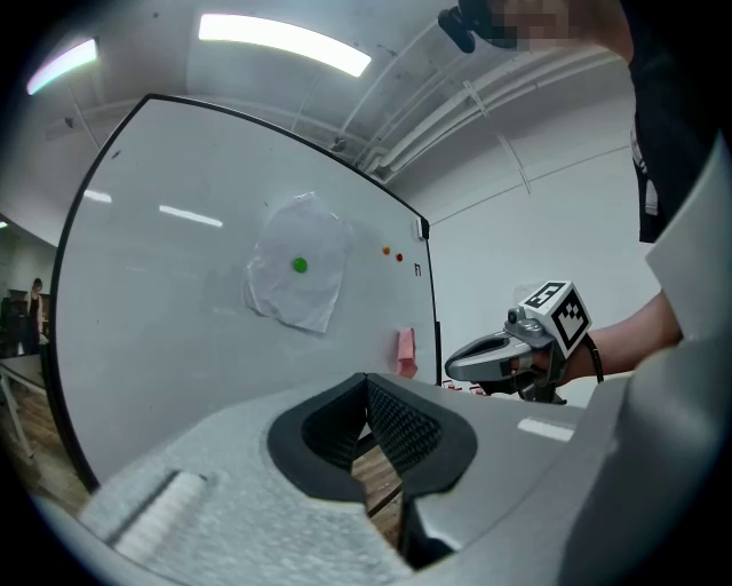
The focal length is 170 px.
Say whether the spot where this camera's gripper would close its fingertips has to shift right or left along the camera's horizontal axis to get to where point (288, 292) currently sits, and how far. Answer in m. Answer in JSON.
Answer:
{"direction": "left", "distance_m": 0.174}

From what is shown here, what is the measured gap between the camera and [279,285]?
0.339 meters

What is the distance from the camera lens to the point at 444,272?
1.695 m

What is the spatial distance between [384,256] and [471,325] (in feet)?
4.186

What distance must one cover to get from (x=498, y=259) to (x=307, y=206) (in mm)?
1595

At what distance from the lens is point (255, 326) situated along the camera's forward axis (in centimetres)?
29.6

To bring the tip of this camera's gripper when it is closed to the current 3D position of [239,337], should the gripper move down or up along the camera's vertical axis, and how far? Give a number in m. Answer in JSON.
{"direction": "down", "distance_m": 0.032}

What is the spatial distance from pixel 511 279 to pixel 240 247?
1.717m

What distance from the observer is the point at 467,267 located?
4.986 ft

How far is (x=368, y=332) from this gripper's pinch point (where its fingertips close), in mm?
399

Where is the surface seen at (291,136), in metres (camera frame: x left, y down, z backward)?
(0.223, -0.459, -0.387)

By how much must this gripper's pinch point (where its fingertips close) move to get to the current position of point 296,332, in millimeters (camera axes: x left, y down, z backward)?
(158, 37, -244)

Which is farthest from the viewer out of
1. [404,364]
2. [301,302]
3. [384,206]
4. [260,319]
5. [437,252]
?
[437,252]

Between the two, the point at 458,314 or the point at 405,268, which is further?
the point at 458,314

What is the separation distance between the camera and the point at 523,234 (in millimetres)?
1130

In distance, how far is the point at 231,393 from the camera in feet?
0.788

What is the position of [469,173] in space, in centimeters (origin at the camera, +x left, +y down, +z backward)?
(-114.3, -130.5, -152.6)

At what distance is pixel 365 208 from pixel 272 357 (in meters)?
0.533

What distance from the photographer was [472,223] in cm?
150.4

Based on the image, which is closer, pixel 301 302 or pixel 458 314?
pixel 301 302

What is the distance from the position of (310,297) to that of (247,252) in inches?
6.50

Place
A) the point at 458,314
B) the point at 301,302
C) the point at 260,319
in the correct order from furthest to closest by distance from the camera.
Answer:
the point at 458,314
the point at 301,302
the point at 260,319

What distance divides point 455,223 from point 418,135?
0.982 metres

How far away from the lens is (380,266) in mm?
588

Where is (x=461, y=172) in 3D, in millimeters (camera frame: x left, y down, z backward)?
(-1087, -1358, -1596)

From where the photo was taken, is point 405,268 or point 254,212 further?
point 405,268

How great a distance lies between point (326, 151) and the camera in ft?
1.569
